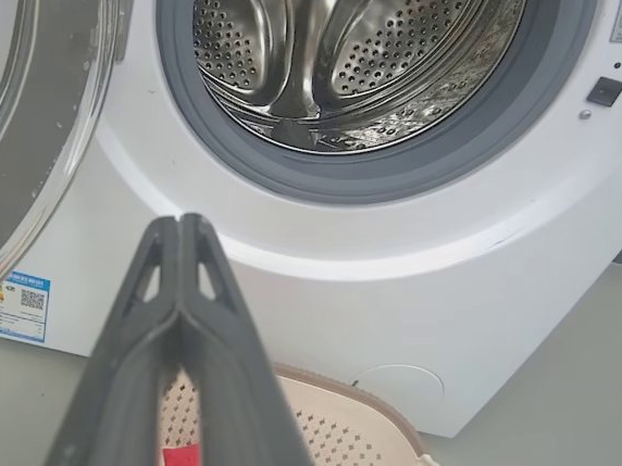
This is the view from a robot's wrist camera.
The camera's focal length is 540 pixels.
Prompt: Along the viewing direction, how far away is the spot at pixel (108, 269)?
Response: It's roughly 540 mm from the lens.

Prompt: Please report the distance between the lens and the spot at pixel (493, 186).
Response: It's roughly 539 mm from the lens.

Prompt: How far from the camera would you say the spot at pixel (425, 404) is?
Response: Roughly 700 mm from the viewpoint.

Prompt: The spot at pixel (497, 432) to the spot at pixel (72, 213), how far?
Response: Straight line: 660 mm.

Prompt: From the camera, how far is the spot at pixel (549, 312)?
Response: I'd estimate 613 mm.

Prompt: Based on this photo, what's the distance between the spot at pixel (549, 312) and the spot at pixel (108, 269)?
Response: approx 459 mm

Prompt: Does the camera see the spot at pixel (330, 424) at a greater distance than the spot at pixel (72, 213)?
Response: yes

